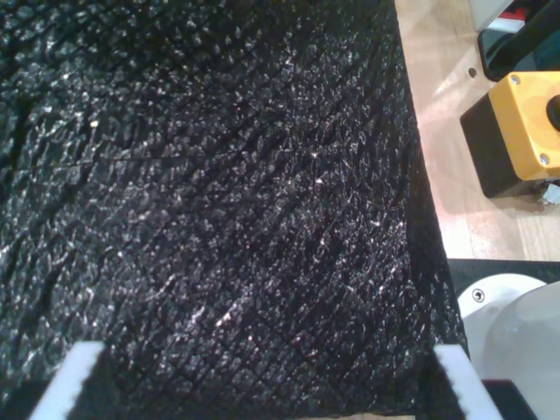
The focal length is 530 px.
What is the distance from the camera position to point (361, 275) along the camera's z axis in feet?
0.77

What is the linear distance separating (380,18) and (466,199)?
144 millimetres

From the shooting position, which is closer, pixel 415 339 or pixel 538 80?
pixel 415 339

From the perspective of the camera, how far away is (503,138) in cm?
36.1

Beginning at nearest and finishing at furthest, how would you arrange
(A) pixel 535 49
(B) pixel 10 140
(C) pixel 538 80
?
(B) pixel 10 140 → (C) pixel 538 80 → (A) pixel 535 49

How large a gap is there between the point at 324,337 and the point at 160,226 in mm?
81

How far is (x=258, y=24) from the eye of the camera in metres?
0.28

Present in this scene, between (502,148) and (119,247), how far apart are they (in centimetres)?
26.9

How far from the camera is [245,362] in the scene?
0.21 metres

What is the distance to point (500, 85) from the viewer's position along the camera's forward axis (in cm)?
35.8

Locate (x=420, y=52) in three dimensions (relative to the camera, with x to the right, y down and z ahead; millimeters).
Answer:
(108, -125, 417)

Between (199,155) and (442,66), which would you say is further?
(442,66)

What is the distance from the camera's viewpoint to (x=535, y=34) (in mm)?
404

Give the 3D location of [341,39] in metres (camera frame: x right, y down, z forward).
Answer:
(0.033, -0.096, 0.294)

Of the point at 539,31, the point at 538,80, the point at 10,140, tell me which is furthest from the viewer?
the point at 539,31

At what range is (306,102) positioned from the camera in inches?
10.54

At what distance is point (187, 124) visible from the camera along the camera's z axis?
0.24 m

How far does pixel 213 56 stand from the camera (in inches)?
10.35

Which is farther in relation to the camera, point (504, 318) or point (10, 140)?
point (504, 318)

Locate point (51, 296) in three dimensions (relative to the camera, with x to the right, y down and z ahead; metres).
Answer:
(-0.084, 0.030, 0.196)

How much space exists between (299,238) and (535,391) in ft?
0.47

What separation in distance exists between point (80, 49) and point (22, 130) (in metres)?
0.05
